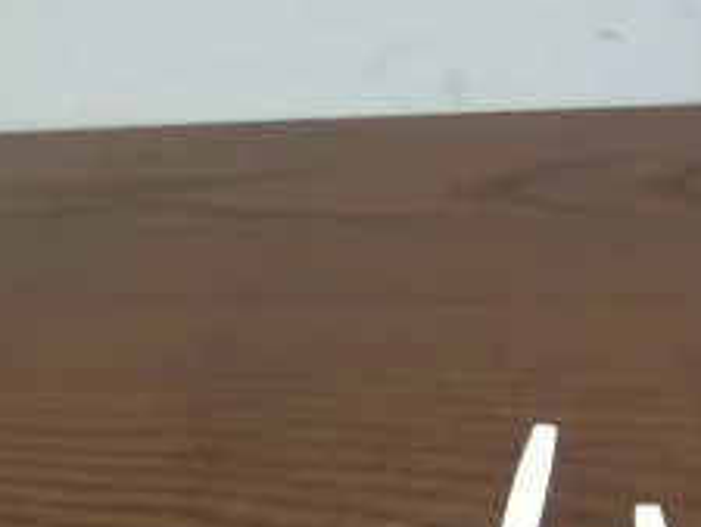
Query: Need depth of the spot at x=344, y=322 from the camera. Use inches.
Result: 17.5 in
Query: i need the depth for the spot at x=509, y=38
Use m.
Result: 0.590 m
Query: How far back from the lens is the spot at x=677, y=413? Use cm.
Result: 36.8 cm
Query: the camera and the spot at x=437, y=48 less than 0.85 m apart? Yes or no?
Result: Yes
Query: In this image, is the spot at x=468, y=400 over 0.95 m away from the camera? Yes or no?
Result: No
